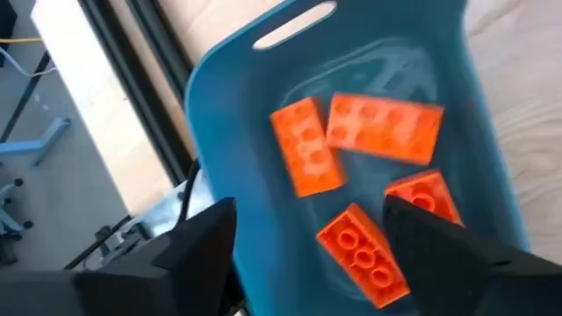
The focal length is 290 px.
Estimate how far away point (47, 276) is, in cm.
3.5
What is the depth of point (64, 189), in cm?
213.1
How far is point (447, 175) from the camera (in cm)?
17.8
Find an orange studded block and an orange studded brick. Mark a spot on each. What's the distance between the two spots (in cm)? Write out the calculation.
Orange studded block: at (352, 238), depth ≈ 19.7 cm
Orange studded brick: at (311, 159), depth ≈ 19.7 cm
Gap in the image plane ≈ 6.2 cm
Depth gap = 19.7 − 19.7 = 0.0 cm
Total distance = √(gap in the image plane² + depth gap²) = √(6.2² + 0.0²) = 6.2 cm
